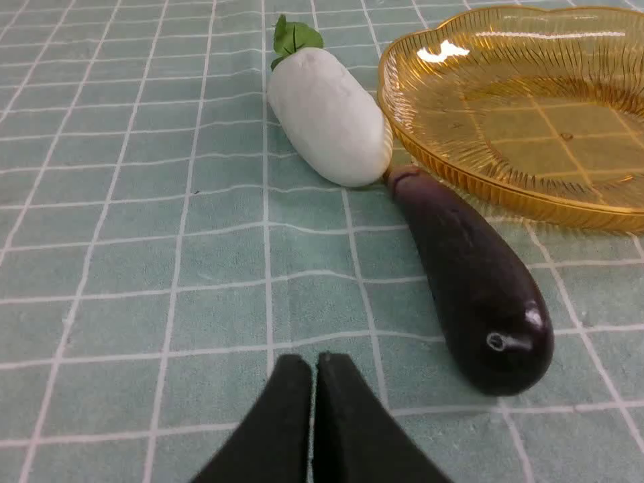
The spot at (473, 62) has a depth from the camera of 18 in.
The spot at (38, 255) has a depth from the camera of 12 in.
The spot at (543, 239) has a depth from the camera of 13 in.
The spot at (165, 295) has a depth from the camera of 12 in.
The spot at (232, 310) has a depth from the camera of 11 in.
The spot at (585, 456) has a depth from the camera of 9 in.
